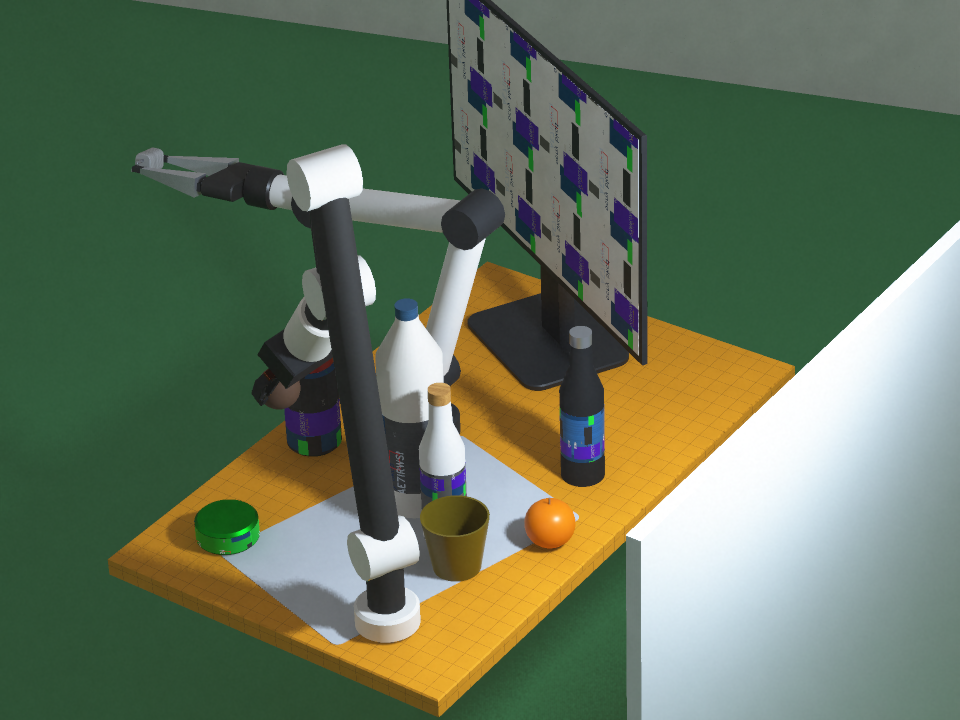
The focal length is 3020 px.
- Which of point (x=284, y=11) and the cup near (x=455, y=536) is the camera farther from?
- Point (x=284, y=11).
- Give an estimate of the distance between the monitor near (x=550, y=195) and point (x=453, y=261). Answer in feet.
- 1 ft.
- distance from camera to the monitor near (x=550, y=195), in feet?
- 14 ft.
